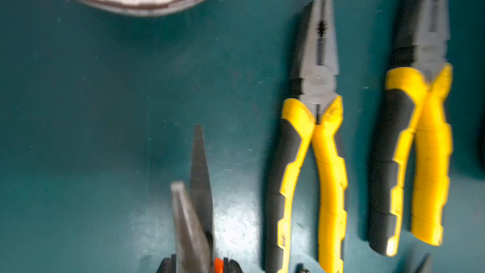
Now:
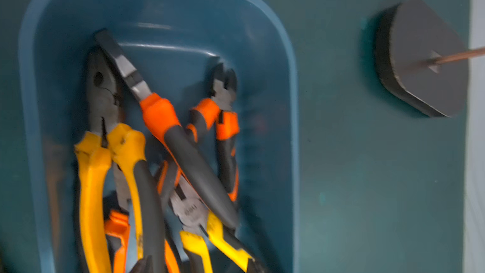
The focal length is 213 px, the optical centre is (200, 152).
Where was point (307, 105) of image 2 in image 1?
out of view
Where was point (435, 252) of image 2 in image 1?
out of view
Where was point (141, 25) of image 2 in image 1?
out of view
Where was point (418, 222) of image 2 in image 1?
out of view
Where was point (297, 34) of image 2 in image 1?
out of view
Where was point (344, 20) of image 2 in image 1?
out of view
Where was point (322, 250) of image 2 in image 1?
out of view
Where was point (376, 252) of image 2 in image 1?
out of view
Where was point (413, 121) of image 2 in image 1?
out of view
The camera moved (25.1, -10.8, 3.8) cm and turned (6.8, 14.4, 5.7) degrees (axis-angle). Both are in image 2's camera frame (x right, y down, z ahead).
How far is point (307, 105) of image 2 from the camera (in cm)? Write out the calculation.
In image 1: out of view, so can't triangulate
Depth ~ 24.8 cm
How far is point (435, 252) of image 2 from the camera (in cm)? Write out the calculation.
In image 1: out of view, so can't triangulate
Depth ~ 37.9 cm
